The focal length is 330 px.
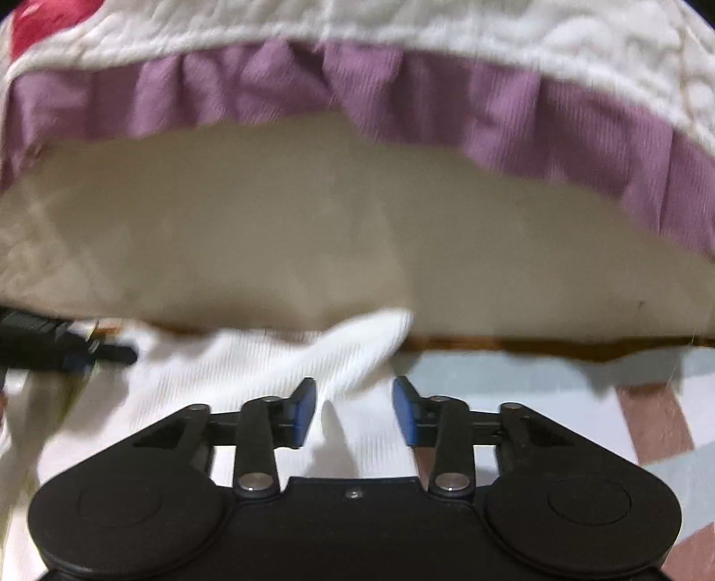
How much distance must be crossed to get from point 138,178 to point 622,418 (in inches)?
12.53

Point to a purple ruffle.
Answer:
(513,107)

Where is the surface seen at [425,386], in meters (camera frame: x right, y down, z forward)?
(0.044, 0.043, 0.196)

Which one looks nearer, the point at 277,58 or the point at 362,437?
the point at 277,58

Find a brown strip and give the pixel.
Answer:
(536, 346)

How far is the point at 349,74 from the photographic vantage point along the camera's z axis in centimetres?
8.9

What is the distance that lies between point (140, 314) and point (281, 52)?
21.0 centimetres

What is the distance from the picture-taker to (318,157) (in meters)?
0.12

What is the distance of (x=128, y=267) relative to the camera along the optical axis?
180mm

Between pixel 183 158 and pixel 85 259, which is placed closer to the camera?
pixel 183 158

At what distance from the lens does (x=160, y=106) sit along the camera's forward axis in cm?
9.9

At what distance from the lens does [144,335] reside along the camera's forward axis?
0.750ft

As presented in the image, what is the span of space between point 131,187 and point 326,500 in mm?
172

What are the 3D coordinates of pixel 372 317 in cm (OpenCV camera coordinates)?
(1.1, 0.0, 19.1)

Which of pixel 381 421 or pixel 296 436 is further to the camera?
pixel 381 421

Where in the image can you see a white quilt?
(491, 22)

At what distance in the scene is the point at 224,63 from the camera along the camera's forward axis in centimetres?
9.0

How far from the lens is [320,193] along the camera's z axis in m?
0.14

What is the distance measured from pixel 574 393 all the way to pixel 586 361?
3.4 centimetres

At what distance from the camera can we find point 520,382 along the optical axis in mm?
190
